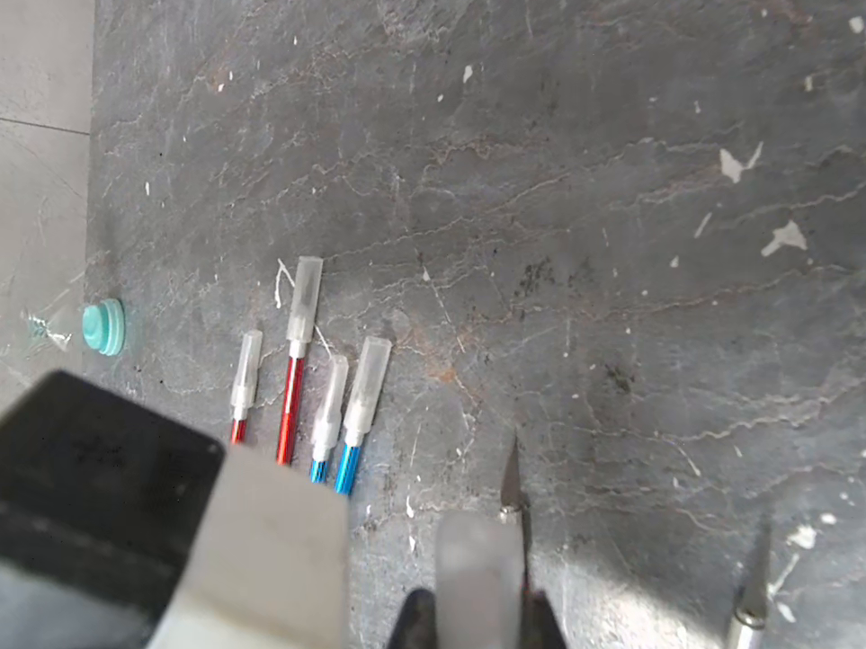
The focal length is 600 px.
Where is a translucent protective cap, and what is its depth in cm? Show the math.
Position in the image: (373, 361)
Edge pixels: (352, 445), (379, 338)
Size in the image = sqrt((379 - 352)**2 + (445 - 338)**2) = 110 px
True size ~ 4.7 cm
Depth = focal length * true size / size in the image = 600 * 4.7 / 110 = 25.6 cm
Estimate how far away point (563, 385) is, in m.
0.208
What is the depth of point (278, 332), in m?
0.332
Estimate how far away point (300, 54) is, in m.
0.321
